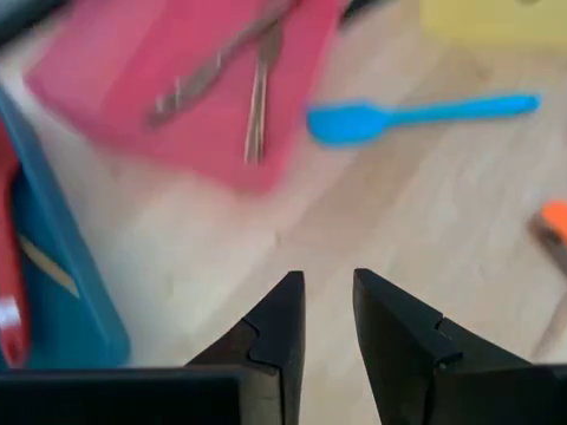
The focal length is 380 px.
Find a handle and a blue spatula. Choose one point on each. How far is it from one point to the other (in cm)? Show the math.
Handle: pixel (501, 106), depth ≈ 33.0 cm
Blue spatula: pixel (346, 124), depth ≈ 32.0 cm
Gap in the image plane ≈ 13.8 cm
Depth gap = 33.0 − 32.0 = 1.0 cm
Distance = √(gap in the image plane² + depth gap²) = √(13.8² + 1.0²) = 13.8 cm
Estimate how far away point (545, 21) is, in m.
0.333
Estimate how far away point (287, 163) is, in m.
0.309
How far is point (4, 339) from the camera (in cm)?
22.9
